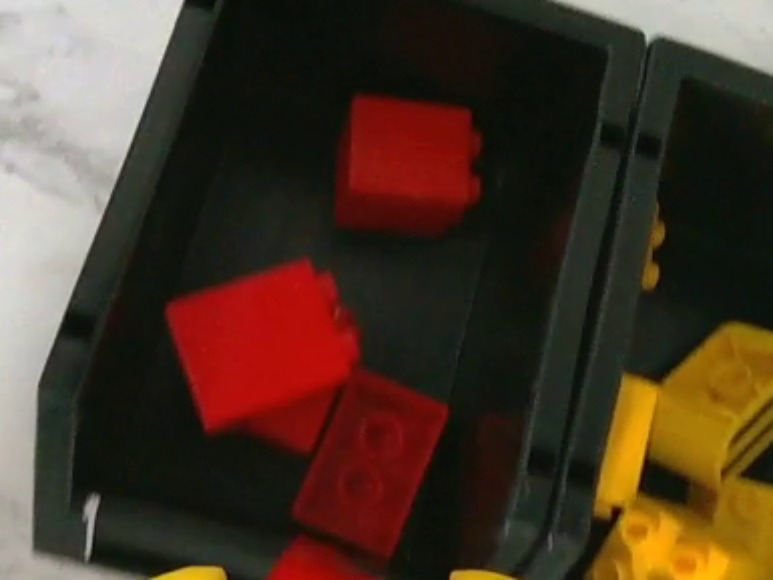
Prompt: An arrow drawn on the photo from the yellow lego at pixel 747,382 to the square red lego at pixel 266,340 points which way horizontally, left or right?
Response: left

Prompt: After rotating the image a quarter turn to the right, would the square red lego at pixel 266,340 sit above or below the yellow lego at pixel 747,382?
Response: above

